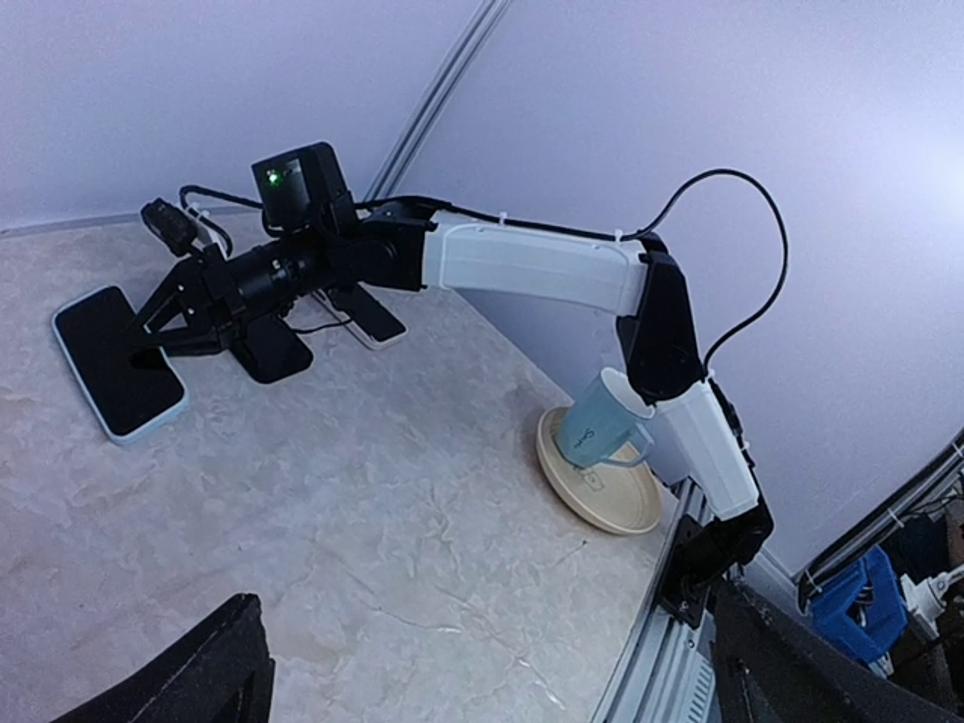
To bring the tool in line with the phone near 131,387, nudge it left.
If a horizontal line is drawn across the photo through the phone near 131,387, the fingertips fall below it.
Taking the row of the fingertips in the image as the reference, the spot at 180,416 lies above it.
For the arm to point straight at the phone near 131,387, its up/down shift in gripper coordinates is 0.09 m down.
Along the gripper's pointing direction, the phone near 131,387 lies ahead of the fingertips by 0.26 m.
